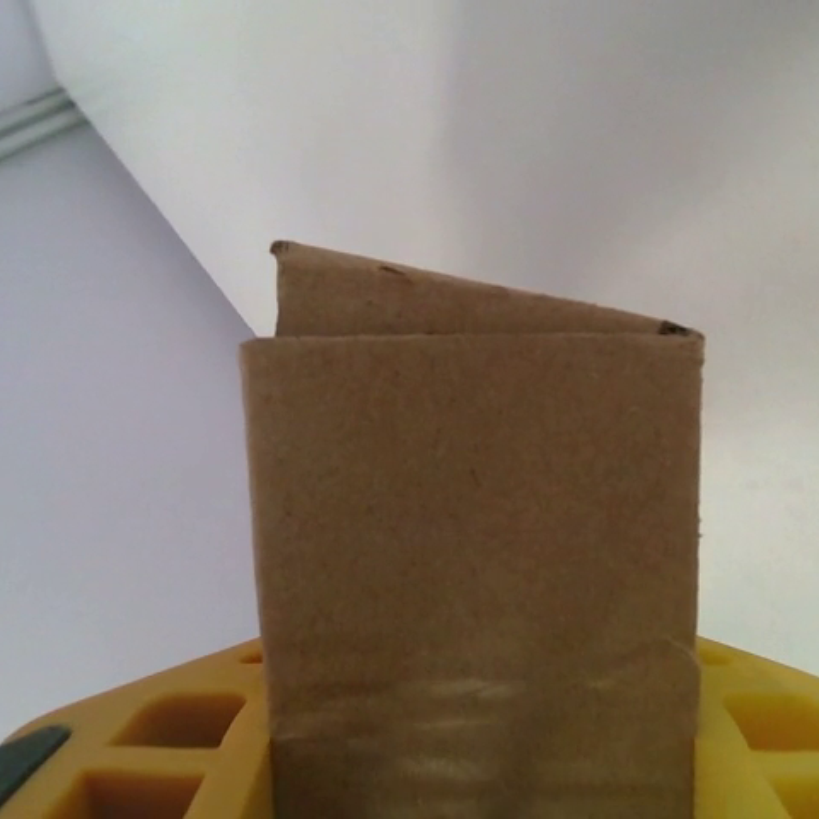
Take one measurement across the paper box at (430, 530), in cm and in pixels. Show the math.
True span ≈ 4.0 cm
Edges: (253, 530), (697, 530)
Span in pixels = 697 - 253 = 444 px
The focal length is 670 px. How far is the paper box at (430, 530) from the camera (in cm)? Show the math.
Distance = focal length · true span / span in pixels = 670 · 4.0 / 444 = 6.0 cm
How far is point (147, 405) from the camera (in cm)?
66.4
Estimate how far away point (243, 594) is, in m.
0.672
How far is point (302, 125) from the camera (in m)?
0.322
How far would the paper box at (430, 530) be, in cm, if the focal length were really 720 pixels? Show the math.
Distance = focal length · true span / span in pixels = 720 · 4.0 / 444 = 6.5 cm
